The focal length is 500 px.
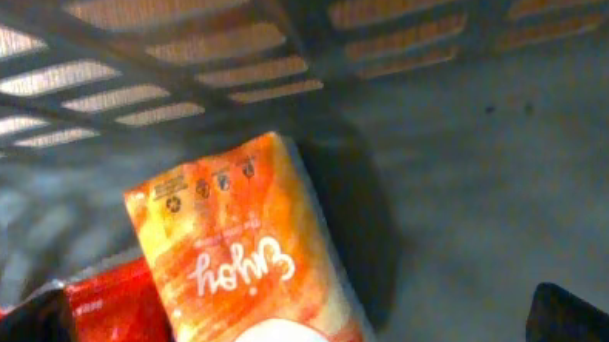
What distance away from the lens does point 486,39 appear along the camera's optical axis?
0.12 metres

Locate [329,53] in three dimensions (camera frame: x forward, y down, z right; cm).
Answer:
(11.4, -2.7, 0.6)

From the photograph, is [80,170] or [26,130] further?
[80,170]

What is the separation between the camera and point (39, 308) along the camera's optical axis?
8.5cm

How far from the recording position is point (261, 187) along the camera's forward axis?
140 millimetres

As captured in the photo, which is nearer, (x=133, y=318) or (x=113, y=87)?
(x=113, y=87)

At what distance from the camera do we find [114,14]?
78 millimetres

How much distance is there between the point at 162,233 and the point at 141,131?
36mm

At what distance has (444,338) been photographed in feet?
0.53

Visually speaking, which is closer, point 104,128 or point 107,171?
point 104,128

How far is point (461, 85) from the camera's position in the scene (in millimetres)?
154

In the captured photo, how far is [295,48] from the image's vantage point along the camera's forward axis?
0.11m

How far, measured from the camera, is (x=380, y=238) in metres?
0.16

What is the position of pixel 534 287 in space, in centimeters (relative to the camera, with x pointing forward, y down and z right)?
(15.5, 3.6, 7.0)

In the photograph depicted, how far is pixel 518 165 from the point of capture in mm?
154

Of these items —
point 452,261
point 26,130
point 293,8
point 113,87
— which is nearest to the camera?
point 293,8

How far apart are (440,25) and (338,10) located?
1.17 inches

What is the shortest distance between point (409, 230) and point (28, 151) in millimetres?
127

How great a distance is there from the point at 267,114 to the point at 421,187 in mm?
55

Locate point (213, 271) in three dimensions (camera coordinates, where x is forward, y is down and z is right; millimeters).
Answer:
(145, 29, -26)

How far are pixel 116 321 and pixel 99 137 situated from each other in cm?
5.8

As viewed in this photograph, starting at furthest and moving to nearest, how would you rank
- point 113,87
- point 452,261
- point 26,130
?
point 452,261
point 26,130
point 113,87

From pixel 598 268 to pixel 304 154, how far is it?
0.10 m
